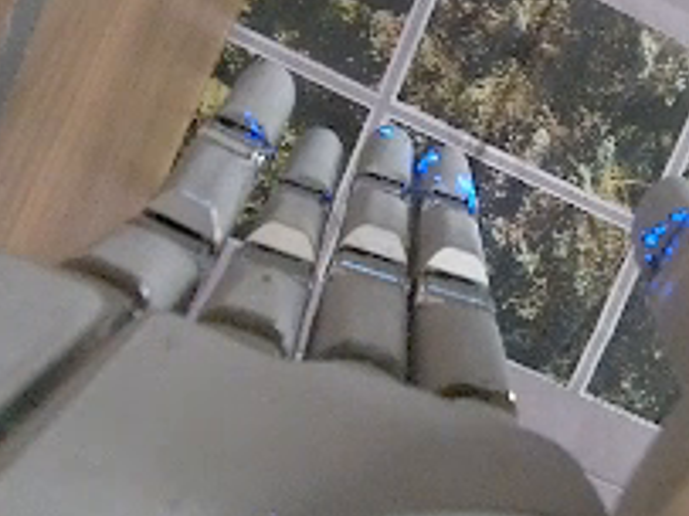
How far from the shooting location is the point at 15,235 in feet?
1.02

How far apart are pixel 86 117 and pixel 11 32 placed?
0.303 ft

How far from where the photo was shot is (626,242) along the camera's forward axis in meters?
0.51

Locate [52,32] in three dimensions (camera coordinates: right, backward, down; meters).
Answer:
(-0.091, -0.255, -0.068)

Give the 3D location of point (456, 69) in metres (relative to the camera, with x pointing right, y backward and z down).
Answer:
(0.076, -0.489, -0.116)

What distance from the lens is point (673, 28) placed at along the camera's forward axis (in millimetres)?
472

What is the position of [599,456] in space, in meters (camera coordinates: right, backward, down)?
(0.188, -0.545, 0.133)

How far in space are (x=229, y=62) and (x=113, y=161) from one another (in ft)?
0.45

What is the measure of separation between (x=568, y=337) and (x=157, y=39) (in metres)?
0.33

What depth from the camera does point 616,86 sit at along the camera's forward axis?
48.4cm

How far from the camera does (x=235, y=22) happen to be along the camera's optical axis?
492mm

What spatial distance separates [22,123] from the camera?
26.8 cm

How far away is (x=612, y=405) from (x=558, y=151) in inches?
6.95

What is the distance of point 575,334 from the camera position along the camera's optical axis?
525mm

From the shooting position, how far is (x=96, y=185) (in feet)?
1.25

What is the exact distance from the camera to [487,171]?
0.50 metres
